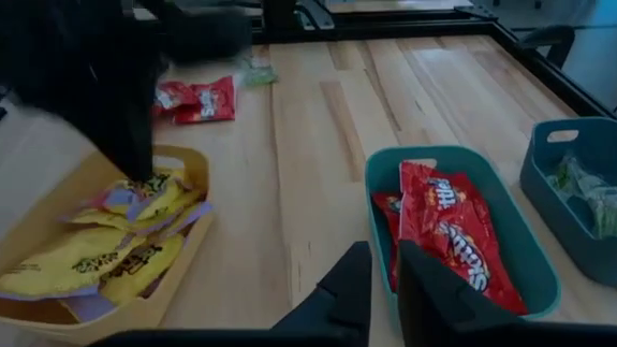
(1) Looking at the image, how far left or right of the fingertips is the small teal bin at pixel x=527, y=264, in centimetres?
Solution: right by 11.5 centimetres
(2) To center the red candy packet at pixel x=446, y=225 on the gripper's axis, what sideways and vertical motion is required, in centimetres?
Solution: right by 6.3 centimetres / down by 5.0 centimetres
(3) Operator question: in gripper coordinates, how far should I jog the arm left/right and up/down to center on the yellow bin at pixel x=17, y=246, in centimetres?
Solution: left by 22.5 centimetres / down by 5.6 centimetres
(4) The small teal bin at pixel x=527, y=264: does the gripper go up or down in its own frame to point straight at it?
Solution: down
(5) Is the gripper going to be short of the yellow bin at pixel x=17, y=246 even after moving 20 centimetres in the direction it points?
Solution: nope
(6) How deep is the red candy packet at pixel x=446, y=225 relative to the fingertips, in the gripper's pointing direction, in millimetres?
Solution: roughly 126 millimetres
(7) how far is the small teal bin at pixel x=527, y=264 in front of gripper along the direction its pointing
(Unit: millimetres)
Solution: roughly 108 millimetres
